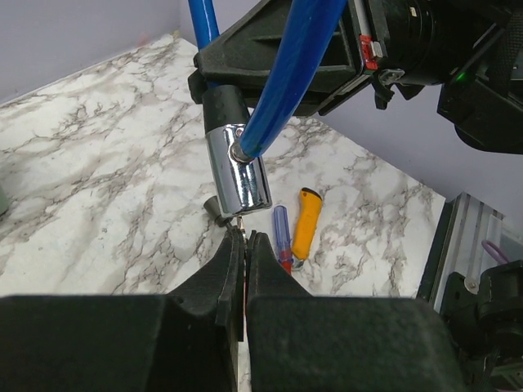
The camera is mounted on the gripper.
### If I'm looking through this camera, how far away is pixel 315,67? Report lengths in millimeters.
91 mm

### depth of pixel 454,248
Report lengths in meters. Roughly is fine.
0.57 m

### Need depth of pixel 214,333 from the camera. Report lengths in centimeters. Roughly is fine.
6 cm

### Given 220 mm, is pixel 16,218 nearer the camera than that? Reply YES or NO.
NO

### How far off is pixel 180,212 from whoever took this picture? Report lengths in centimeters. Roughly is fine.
48 cm

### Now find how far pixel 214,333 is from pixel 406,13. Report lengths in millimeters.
221 mm

